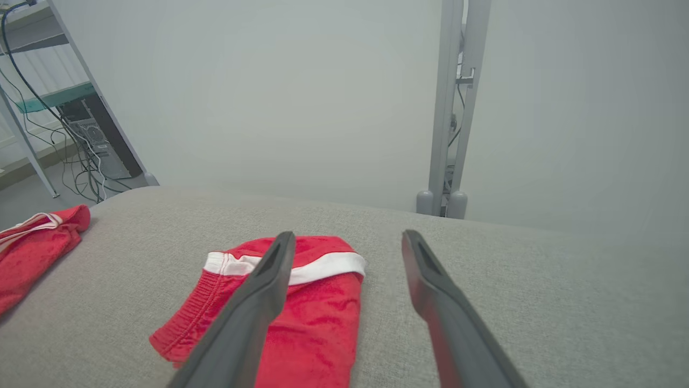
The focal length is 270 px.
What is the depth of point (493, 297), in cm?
24.2
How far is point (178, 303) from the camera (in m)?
0.271
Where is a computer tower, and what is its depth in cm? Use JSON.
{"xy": [84, 113], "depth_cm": 111.0}
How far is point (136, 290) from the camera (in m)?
0.293
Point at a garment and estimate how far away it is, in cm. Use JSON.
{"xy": [309, 348], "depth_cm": 18.5}
